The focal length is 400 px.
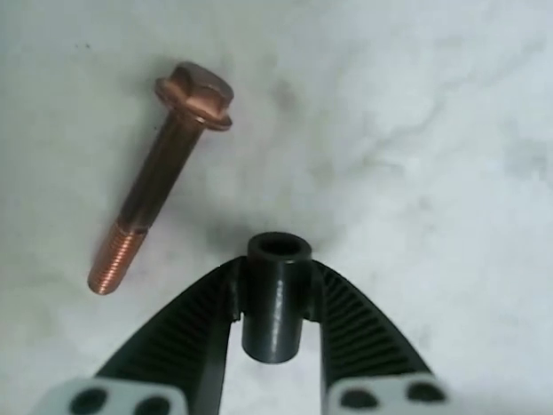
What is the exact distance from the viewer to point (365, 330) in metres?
0.095

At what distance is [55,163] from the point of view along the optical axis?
115 mm

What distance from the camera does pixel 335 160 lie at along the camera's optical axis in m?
0.114

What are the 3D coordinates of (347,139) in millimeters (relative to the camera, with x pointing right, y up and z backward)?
(20, 19, -112)

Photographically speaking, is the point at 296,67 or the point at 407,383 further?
the point at 296,67

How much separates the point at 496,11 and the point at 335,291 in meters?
0.084

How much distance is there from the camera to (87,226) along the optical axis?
4.80 inches

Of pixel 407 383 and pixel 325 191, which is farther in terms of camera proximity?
pixel 325 191

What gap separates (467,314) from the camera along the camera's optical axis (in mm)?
133

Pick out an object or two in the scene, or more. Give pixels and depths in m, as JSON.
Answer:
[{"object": "black sleeve", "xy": [277, 303], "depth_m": 0.118}, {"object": "white desk", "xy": [437, 130], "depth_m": 0.111}, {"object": "copper bolt", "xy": [162, 174], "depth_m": 0.110}]

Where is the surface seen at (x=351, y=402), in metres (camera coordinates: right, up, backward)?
(0.014, -0.036, -0.073)

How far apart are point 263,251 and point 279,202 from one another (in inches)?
0.61

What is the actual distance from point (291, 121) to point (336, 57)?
20 mm

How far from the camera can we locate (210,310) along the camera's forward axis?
0.344ft

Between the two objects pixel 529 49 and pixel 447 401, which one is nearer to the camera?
pixel 447 401

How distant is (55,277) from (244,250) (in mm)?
60

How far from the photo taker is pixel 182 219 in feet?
0.397

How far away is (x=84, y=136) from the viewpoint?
0.367 feet
